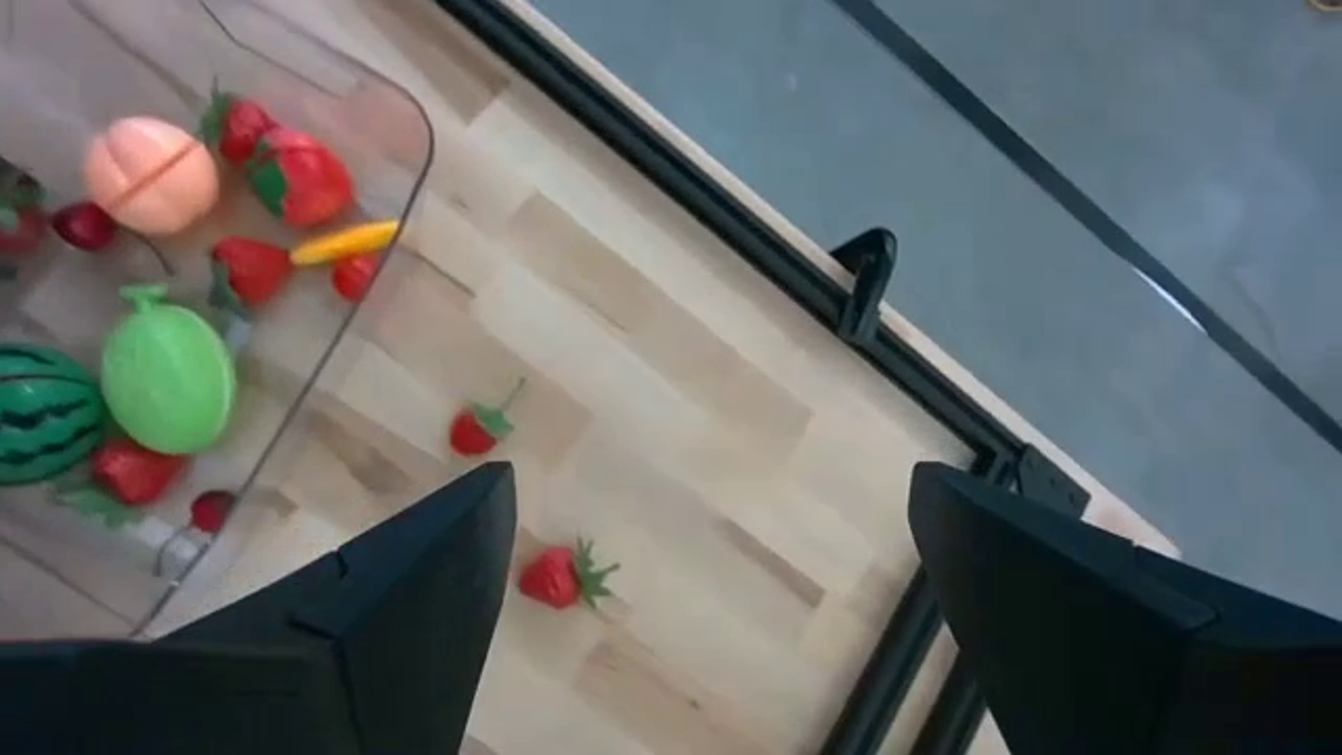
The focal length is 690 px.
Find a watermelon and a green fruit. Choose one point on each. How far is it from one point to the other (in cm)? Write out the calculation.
Watermelon: pixel (53, 412), depth ≈ 28.6 cm
Green fruit: pixel (170, 380), depth ≈ 30.7 cm
Gap in the image plane ≈ 3.7 cm
Depth gap = 30.7 - 28.6 = 2.1 cm
Distance = √(gap in the image plane² + depth gap²) = √(3.7² + 2.1²) = 4.3 cm
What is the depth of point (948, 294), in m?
1.524
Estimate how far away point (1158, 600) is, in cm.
6.4
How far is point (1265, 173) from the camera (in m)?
1.908
